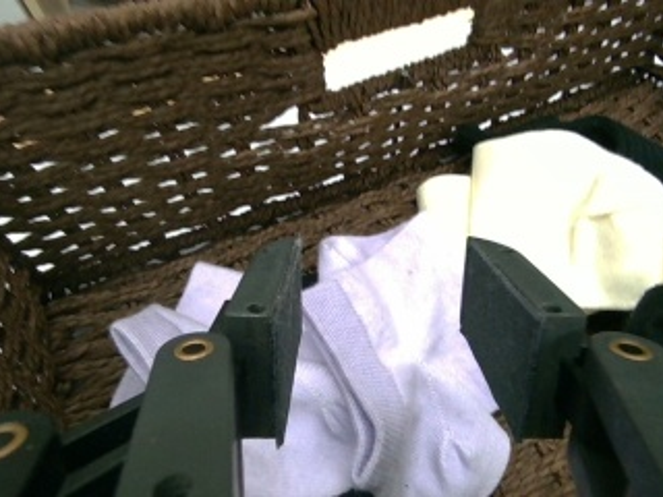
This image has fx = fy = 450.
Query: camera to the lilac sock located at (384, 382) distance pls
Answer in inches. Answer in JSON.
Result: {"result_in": 5.6}
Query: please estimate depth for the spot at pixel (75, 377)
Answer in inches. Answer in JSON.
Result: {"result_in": 7.4}
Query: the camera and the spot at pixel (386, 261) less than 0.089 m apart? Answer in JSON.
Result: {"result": false}
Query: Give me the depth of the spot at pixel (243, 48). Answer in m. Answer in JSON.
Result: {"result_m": 0.167}
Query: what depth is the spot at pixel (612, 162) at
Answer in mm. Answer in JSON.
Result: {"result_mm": 179}
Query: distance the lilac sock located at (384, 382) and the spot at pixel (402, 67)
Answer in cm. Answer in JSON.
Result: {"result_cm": 14.4}
